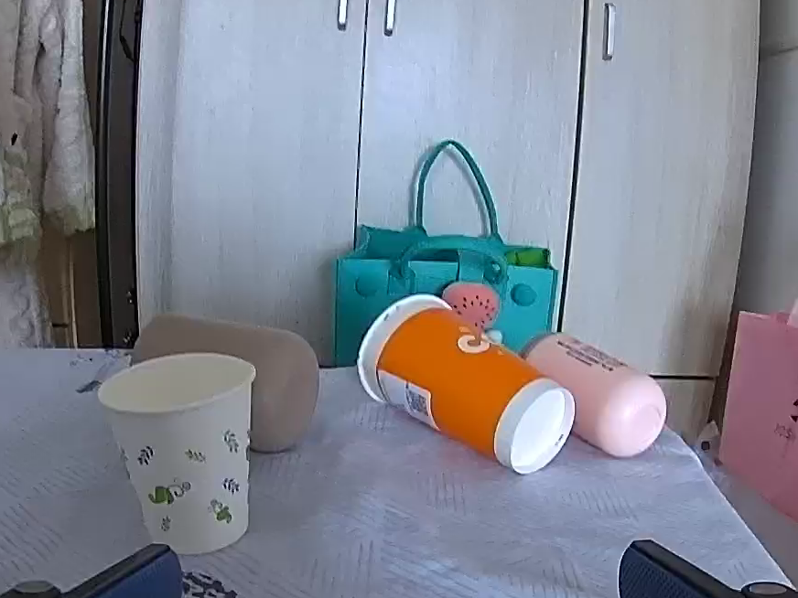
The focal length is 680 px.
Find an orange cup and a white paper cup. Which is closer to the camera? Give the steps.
Orange cup: at (423, 362), depth ≈ 43.3 cm
White paper cup: at (178, 411), depth ≈ 26.7 cm
Compare the depths: 26.7 < 43.3
Closer: white paper cup
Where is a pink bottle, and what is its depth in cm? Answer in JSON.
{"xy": [616, 403], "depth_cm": 42.0}
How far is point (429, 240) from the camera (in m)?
0.934
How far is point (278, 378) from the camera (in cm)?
38.5
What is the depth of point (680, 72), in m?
0.977
